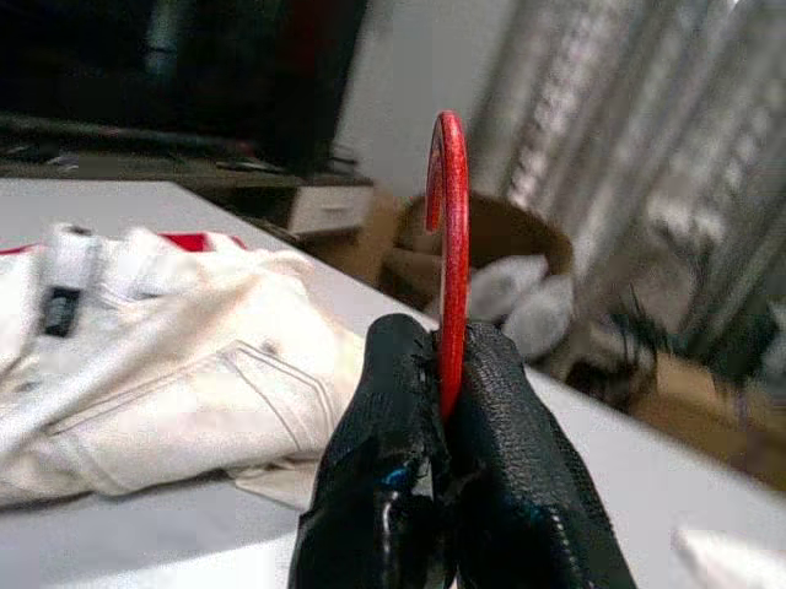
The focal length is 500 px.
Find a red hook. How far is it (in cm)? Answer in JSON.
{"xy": [448, 122], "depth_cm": 8.0}
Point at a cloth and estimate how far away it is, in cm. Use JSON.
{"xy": [160, 362], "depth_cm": 32.8}
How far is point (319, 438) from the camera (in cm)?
36.3
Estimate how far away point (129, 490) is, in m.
0.311
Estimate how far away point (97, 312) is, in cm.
37.2
